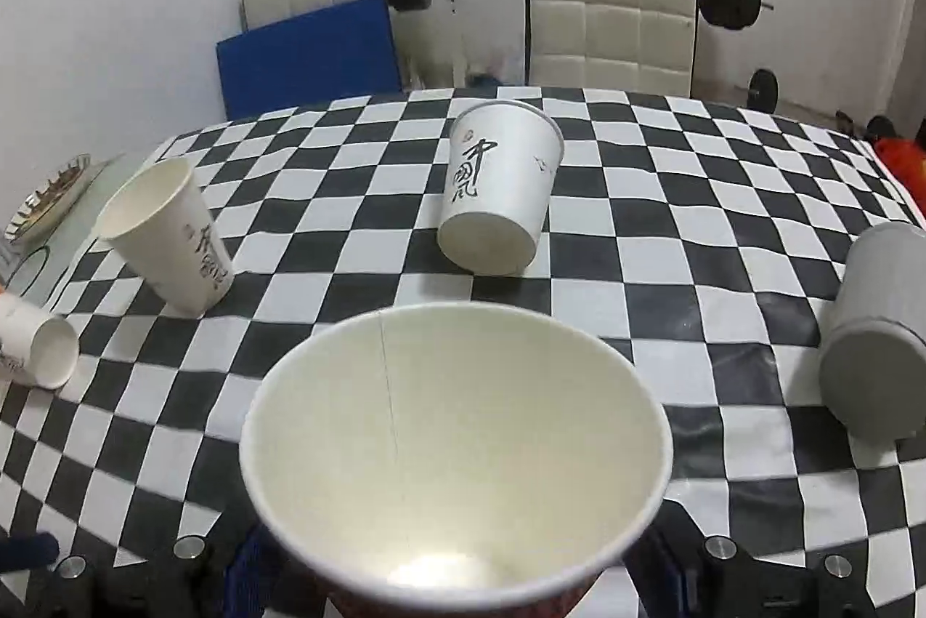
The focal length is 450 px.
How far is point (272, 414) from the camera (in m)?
0.094
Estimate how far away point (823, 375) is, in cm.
17.1
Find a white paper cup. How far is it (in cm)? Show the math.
Position in the image: (507, 150)
Opposite edges: (446, 181), (550, 194)
Apparent size = √((550 - 446)² + (194 - 181)²) = 105 px
True size ≈ 5.7 cm
Distance = focal length × true size / apparent size = 450 × 5.7 / 105 = 24.4 cm
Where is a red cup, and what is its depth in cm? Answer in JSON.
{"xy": [455, 465], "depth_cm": 13.5}
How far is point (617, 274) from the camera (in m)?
0.247
